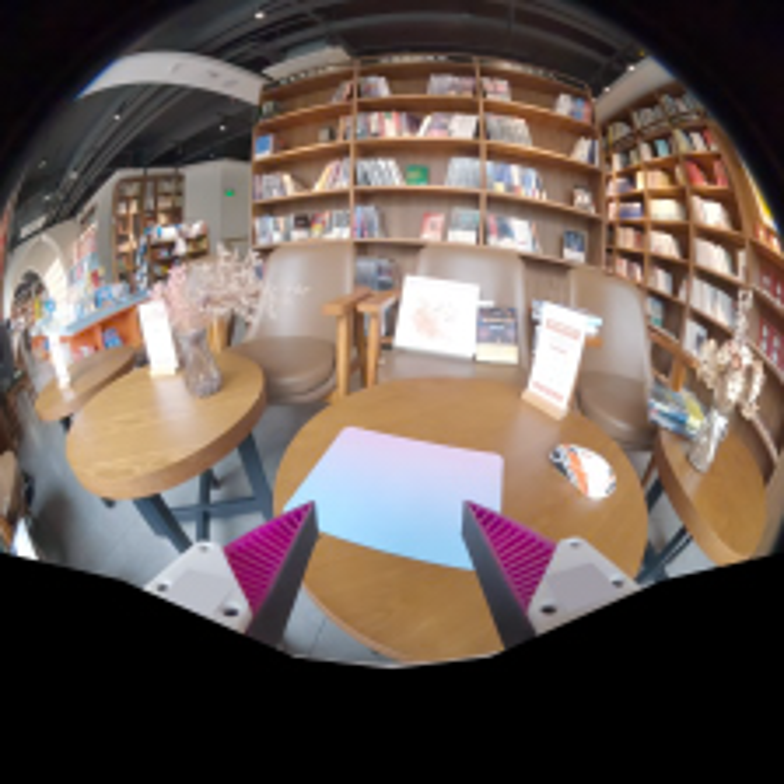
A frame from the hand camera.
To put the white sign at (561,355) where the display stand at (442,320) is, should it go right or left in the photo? Left
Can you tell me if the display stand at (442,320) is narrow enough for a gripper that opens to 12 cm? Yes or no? No
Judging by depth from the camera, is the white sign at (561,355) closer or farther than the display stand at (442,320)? Closer
